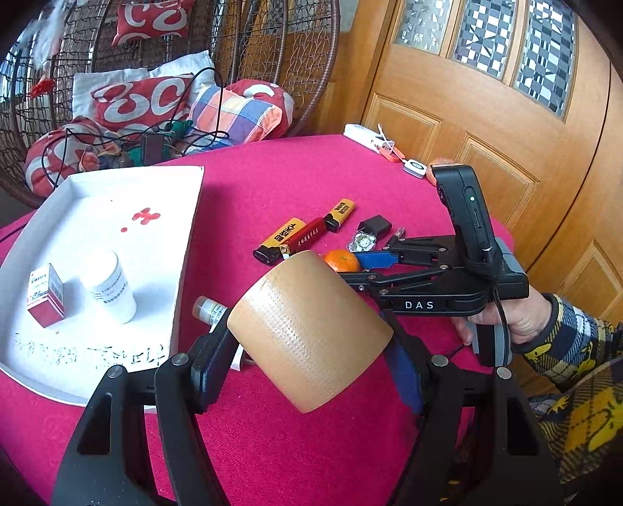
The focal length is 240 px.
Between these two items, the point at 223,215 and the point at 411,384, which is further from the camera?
the point at 223,215

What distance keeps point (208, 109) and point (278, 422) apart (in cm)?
72.7

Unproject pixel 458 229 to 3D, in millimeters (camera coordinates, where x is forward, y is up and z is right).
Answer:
(141, 17, 102)

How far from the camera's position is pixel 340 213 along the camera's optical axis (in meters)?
0.328

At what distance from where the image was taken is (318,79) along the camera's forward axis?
0.566 metres

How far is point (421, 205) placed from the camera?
438 mm

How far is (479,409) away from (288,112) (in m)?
0.616

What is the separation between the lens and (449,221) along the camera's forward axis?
420mm

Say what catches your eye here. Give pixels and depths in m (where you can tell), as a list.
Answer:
- white tray (183, 249)
- white bottle (111, 286): 0.129 m
- small red box (45, 295)

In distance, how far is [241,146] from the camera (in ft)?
1.539

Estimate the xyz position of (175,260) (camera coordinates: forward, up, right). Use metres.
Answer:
(0.223, -0.006, -0.138)

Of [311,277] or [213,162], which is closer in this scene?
[311,277]

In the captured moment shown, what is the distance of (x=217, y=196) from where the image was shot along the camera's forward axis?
1.055 feet

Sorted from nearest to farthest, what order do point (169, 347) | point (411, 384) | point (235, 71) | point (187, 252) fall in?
point (411, 384) < point (169, 347) < point (187, 252) < point (235, 71)

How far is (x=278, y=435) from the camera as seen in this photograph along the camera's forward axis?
13.6cm

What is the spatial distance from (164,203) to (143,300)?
15.8 centimetres

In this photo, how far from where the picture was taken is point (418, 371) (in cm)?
7.0

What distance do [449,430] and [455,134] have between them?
70.7 centimetres
